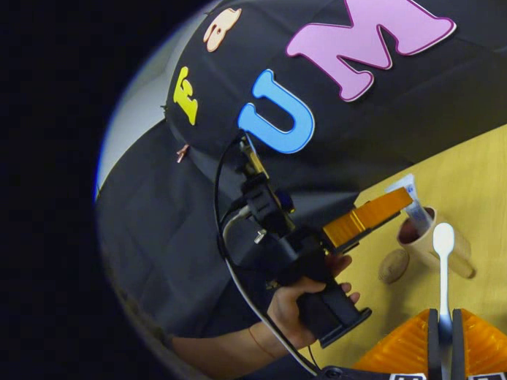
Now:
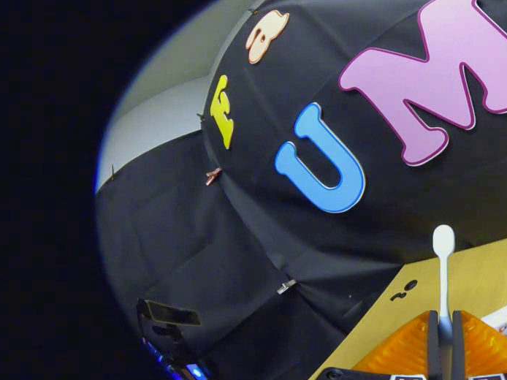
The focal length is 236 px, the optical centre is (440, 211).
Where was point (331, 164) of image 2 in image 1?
[286, 113]
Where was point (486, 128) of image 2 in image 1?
[400, 66]
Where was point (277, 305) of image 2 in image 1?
[256, 255]
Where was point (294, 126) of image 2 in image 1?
[251, 90]
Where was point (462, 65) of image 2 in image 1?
[378, 26]
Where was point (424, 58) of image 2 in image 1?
[349, 25]
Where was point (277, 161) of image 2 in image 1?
[239, 121]
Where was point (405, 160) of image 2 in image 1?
[342, 98]
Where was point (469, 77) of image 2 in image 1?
[384, 33]
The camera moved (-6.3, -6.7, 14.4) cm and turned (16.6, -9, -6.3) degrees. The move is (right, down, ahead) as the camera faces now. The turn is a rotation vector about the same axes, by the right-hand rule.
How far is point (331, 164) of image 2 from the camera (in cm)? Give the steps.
In image 1: (286, 113)
Lens distortion: too large to triangulate
Depth: about 58.0 cm
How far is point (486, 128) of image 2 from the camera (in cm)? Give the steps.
In image 1: (400, 66)
Lens distortion: too large to triangulate
Depth: about 41.2 cm
